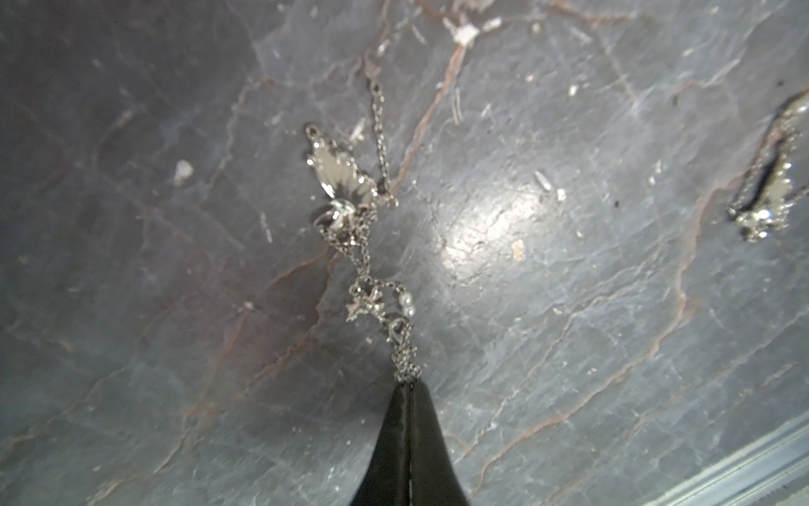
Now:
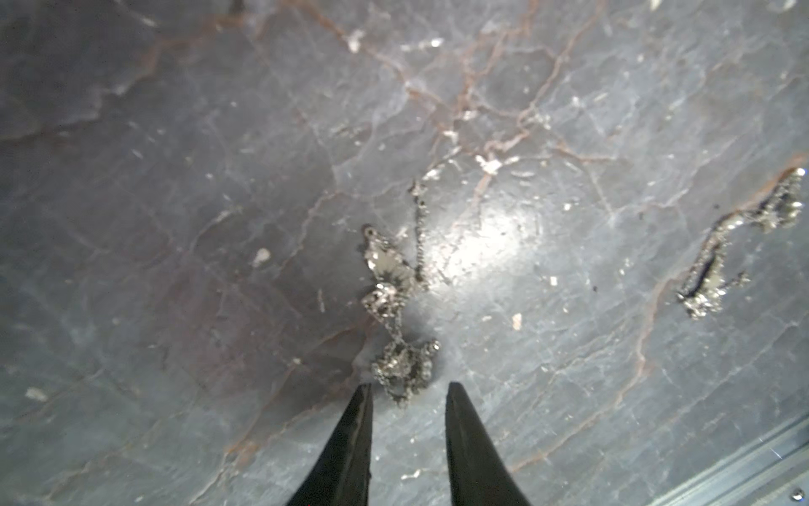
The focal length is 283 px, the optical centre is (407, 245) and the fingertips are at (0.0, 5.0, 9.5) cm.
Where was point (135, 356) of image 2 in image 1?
[55, 302]
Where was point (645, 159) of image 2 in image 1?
[678, 15]
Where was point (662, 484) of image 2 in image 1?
[713, 451]
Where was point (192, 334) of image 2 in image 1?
[117, 273]
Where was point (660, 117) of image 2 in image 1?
out of view
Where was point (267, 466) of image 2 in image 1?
[235, 430]
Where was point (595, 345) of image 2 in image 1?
[620, 279]
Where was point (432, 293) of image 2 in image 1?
[404, 214]
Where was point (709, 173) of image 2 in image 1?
[770, 33]
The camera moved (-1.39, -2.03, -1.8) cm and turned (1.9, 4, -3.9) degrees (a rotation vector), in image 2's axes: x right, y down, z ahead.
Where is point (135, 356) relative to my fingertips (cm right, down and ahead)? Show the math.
Match in image 1: (55, 302)
Lens distortion: small
Without the rotation = (55, 302) rotated by (-1.9, -4, 3.9) degrees = (-7, 291)
Parallax in x = -7 − 135 = -142 px
Pixels from centre = -7 − 407 = -414 px
Depth = (focal length × move right − pixels from centre × move ahead) / parallax = (283 × (-1.39) − (-414) × (-1.8)) / (-142) = (-393.37 − 745.2) / (-142) = -1138.57 / (-142) = 8.0 cm
Right of the camera ≈ -7.8 cm
Down from the camera ≈ 3.0 cm
From the fingertips = (right, down, depth) − fingertips = (-7.8, 3.0, 8.0) − (0.0, 5.0, 9.5) = (-7.8, -2.0, -1.5) cm
Between the fingers? no
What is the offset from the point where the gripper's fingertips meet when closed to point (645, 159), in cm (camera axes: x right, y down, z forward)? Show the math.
Match in image 1: (678, 15)
Lens distortion: small
Without the rotation = (678, 15) rotated by (-1.9, -4, 3.9) degrees = (650, 60)
Parallax in y = 60 − 159 = -99 px
Pixels from centre = 60 − 245 = -185 px
Depth = (focal length × move down − pixels from centre × move ahead) / parallax = (283 × (-2.03) − (-185) × (-1.8)) / (-99) = (-574.49 − 333) / (-99) = -907.49 / (-99) = 9.2 cm
Right of the camera ≈ 7.7 cm
Down from the camera ≈ -2.6 cm
From the fingertips = (right, down, depth) − fingertips = (7.7, -2.6, 9.2) − (0.0, 5.0, 9.5) = (7.7, -7.6, -0.3) cm
Between the fingers? no
